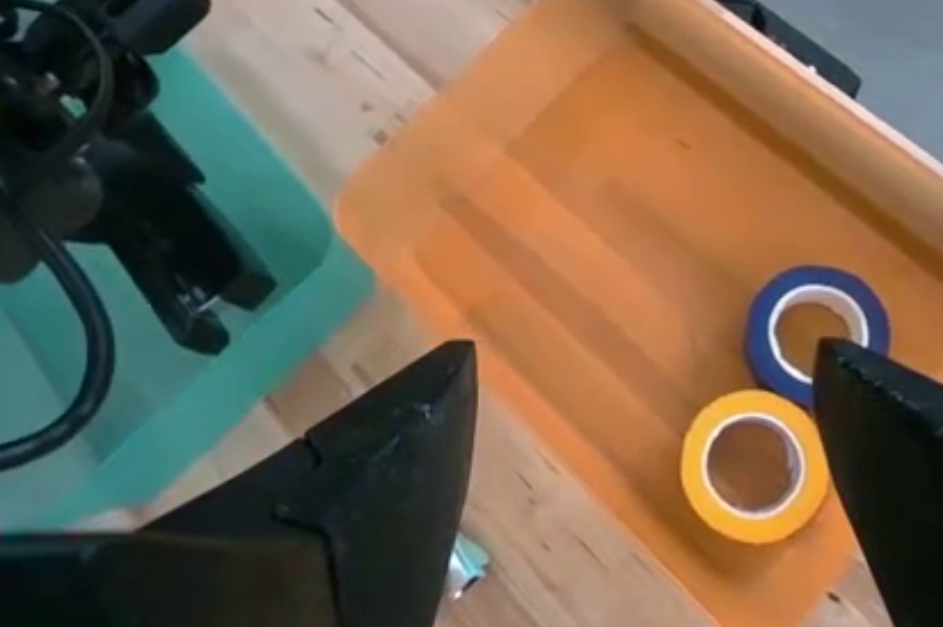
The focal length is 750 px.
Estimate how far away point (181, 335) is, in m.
0.33
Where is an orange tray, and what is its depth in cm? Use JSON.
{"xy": [630, 170], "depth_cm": 38.4}
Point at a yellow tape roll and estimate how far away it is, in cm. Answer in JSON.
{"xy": [767, 525], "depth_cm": 30.1}
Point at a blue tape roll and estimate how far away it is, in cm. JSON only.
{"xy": [829, 287], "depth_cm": 33.1}
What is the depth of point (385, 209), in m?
0.36
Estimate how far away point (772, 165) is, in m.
0.37
